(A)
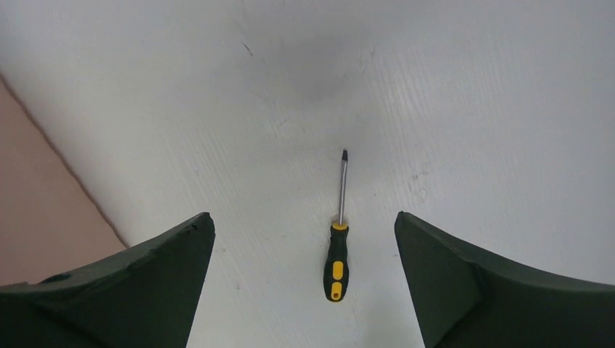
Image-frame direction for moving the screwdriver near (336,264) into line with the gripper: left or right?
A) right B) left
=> B)
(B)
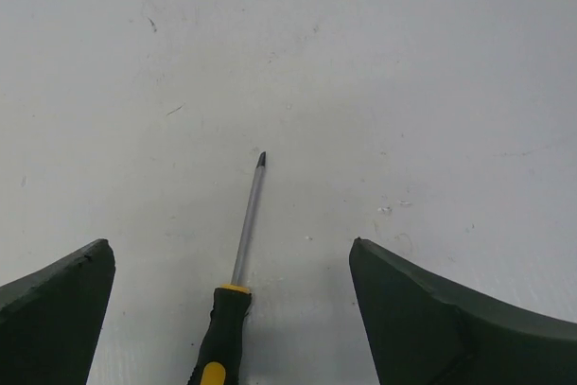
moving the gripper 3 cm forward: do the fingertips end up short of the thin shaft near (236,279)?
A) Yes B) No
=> B)
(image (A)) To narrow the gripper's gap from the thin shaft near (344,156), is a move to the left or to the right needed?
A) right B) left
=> A)
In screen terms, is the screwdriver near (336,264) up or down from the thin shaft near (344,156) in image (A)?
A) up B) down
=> B)
